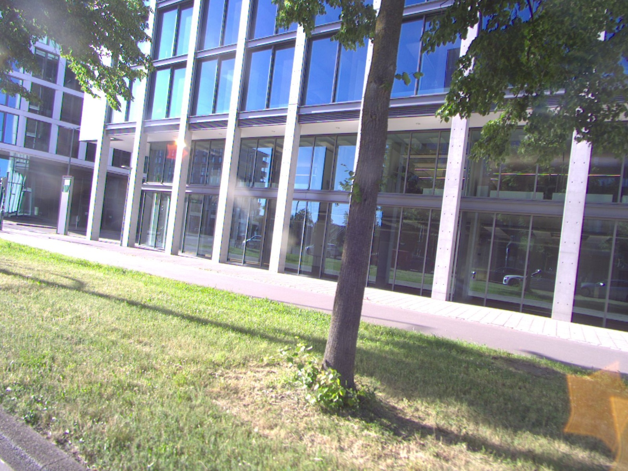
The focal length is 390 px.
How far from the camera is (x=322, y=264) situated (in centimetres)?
1855

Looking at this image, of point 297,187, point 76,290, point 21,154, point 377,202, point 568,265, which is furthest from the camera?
point 21,154

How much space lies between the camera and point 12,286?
6976 mm

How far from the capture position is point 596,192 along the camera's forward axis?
68.8ft

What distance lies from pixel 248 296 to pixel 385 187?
301 inches

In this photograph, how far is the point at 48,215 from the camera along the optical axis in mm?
45486

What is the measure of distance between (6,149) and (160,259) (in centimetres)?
3139

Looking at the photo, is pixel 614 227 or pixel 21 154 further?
pixel 21 154

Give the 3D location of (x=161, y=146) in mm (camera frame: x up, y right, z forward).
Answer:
(5849, -10331, 26961)

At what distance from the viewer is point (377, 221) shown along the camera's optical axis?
11.7 ft

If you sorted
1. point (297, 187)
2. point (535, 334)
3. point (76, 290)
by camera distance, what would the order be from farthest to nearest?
point (297, 187) > point (535, 334) > point (76, 290)

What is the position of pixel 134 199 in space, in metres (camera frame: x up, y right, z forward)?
(2.06, -10.87, 23.96)

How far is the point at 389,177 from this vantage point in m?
3.48

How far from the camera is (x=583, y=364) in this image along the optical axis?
677 cm

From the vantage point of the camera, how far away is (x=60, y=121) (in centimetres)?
4174

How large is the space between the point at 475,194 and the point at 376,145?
14443 mm

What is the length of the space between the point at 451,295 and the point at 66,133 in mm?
43702

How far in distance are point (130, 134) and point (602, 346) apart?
1014 inches

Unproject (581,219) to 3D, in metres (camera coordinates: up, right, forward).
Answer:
(0.47, 8.08, 11.41)

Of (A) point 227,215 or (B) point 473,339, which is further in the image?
(A) point 227,215

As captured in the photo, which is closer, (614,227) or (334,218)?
(614,227)

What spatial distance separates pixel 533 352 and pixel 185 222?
20.9m

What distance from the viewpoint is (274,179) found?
22622 millimetres
